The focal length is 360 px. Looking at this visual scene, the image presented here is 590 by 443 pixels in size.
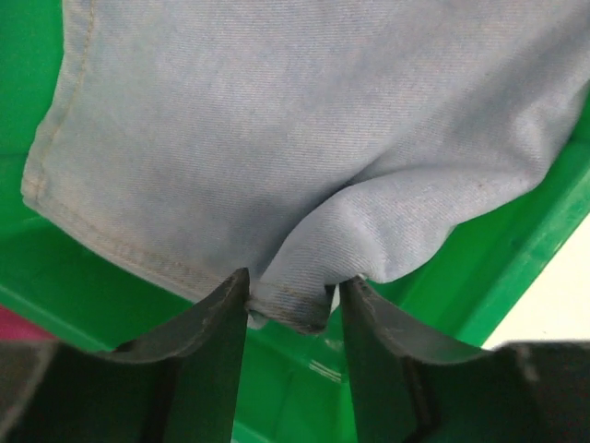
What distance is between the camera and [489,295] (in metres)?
0.127

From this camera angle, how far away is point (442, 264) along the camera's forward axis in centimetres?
17.0

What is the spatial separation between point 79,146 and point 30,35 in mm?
52

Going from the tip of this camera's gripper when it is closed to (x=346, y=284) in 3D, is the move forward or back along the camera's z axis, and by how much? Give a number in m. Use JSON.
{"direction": "back", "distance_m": 0.027}

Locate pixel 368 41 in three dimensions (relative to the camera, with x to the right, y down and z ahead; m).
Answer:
(0.025, -0.067, 0.128)

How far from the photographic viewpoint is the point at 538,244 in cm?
11.9

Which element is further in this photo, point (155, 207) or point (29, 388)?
point (155, 207)

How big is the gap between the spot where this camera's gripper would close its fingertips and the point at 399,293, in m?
0.074

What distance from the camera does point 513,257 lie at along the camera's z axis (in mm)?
123

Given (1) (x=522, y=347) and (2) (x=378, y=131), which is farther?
(2) (x=378, y=131)

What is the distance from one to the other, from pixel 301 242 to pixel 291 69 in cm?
6.8

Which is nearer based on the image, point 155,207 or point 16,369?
point 16,369

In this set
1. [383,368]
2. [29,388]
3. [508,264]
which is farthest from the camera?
[508,264]

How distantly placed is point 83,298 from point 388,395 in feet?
0.595

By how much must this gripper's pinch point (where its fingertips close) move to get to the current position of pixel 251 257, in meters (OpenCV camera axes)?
(-0.021, -0.003, 0.017)

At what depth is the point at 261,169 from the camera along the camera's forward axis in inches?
5.76

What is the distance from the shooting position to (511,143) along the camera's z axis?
4.69 inches

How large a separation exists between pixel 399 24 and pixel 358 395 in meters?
0.122

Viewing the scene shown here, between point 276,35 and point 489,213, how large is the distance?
11.4 cm

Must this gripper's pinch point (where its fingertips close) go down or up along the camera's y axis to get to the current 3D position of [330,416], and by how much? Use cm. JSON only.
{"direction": "down", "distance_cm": 8.6}

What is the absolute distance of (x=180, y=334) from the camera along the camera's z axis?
78 millimetres

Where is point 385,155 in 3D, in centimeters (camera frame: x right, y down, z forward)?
(3.3, -2.7, 13.6)

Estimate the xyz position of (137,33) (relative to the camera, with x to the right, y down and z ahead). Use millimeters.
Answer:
(-72, -86, 156)

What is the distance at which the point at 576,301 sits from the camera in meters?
0.185

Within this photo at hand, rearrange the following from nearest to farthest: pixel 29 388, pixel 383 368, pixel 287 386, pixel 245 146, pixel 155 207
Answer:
pixel 29 388 < pixel 383 368 < pixel 245 146 < pixel 155 207 < pixel 287 386

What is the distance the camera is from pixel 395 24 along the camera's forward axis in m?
0.124

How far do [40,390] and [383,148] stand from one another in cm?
12.3
